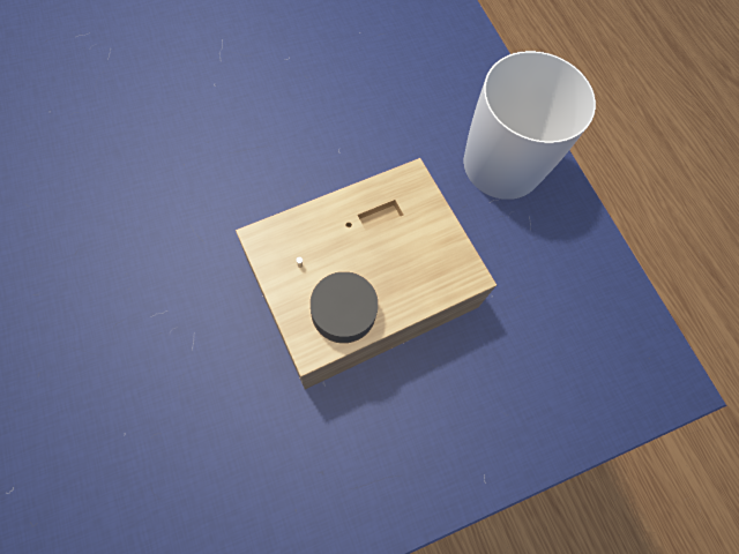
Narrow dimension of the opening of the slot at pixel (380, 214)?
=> Approximately 17 millimeters.
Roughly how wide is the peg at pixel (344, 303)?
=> Approximately 53 millimeters.
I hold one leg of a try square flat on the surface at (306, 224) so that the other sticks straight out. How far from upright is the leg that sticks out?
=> Approximately 0°.
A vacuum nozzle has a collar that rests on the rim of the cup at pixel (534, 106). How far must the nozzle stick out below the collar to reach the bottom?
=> Approximately 105 millimeters.
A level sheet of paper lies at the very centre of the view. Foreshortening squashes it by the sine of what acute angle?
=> Approximately 68°.
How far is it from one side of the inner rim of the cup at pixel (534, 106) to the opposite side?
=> Approximately 97 millimeters.
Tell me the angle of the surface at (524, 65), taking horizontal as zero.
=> Approximately 89°.
